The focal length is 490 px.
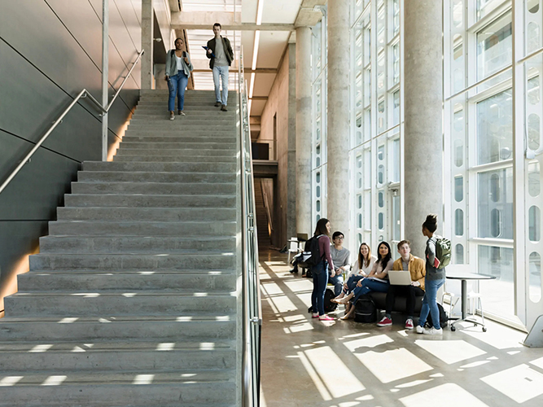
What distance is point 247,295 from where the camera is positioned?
2.84m

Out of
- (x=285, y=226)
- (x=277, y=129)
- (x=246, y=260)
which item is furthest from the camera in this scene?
(x=277, y=129)

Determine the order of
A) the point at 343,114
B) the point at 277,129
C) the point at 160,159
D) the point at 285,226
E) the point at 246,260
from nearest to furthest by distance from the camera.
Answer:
the point at 246,260, the point at 160,159, the point at 343,114, the point at 285,226, the point at 277,129

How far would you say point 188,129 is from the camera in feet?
28.4

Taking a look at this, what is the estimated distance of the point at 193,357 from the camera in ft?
12.1

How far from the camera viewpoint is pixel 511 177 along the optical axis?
23.1 ft

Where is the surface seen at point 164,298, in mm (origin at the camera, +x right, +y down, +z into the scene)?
(-915, 808, 4188)

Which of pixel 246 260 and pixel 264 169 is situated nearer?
pixel 246 260

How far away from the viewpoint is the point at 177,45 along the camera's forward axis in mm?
9672

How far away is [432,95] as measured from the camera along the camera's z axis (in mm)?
7432

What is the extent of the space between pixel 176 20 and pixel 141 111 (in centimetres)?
1021

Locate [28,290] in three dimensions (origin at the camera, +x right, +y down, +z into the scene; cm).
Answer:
(-217, 77, 438)

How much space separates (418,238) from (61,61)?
212 inches

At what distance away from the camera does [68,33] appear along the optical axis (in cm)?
572

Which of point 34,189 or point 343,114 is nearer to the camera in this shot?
point 34,189

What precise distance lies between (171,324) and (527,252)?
443 centimetres

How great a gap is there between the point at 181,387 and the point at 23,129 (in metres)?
2.78

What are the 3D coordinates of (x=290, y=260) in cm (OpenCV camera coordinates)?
(60, 185, 1587)

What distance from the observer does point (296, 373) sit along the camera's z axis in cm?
489

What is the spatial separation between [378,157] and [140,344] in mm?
9056

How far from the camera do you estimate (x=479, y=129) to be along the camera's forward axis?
308 inches

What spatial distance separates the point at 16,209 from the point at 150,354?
1932 mm
